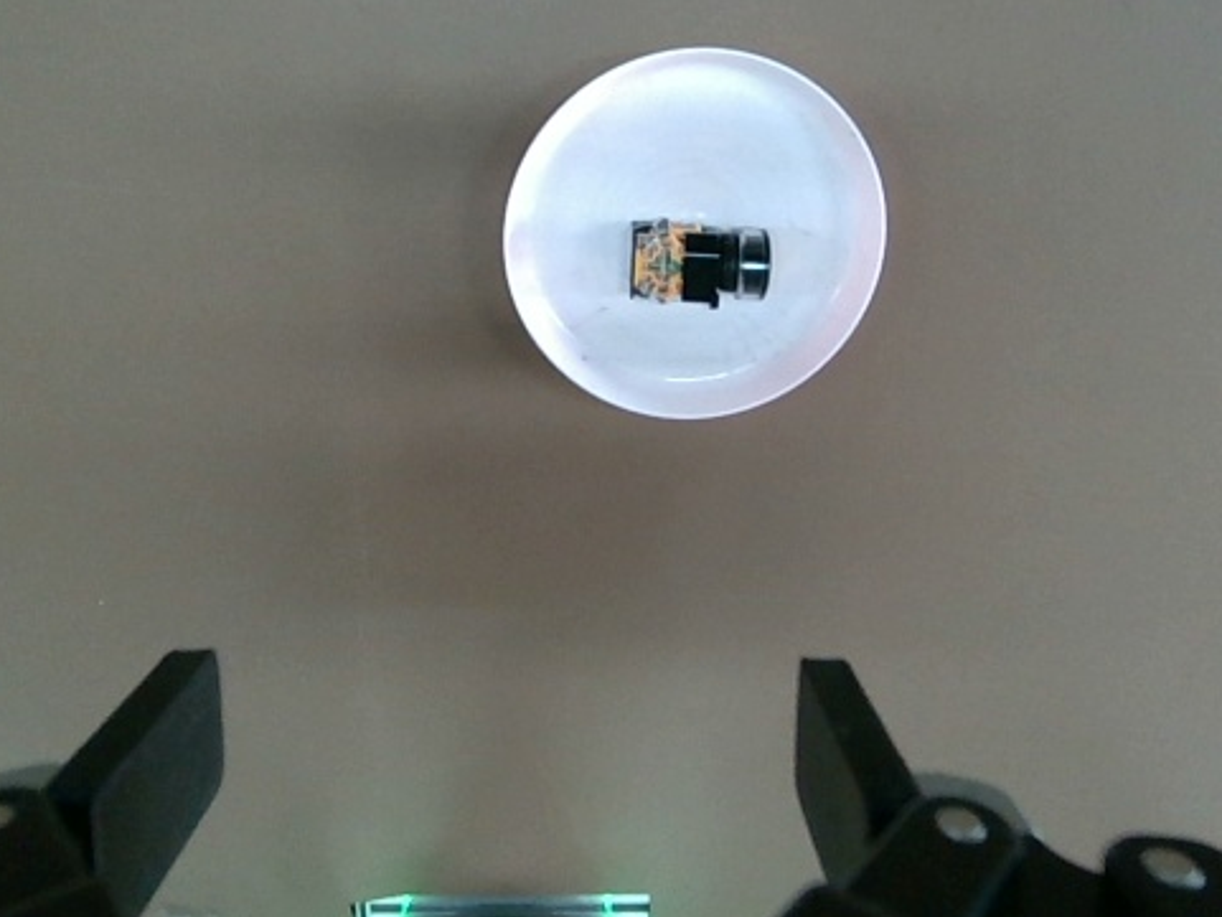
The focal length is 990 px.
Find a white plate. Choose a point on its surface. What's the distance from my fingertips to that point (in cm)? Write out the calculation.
Where the fingertips would meet: pixel (518, 682), depth ≈ 16.4 cm
White plate: pixel (697, 135), depth ≈ 46.4 cm
Forward = object depth − fingertip depth = 46.4 − 16.4 = 30.0 cm
Right of the fingertips ≈ 6.4 cm
Down from the fingertips ≈ -14.9 cm
Distance = √(forward² + right² + down²) = √(30.0² + 6.4² + (-14.9)²) = 34.1 cm
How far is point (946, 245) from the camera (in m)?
0.489
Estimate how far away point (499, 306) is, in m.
0.495
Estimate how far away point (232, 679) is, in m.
0.562
